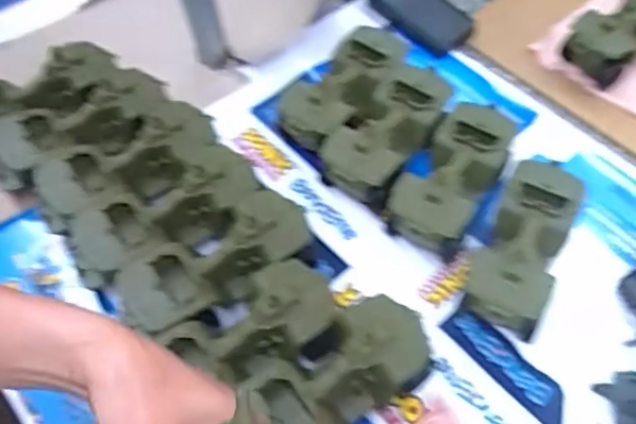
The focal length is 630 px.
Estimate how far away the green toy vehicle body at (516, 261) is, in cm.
62.6
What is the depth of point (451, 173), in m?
0.634
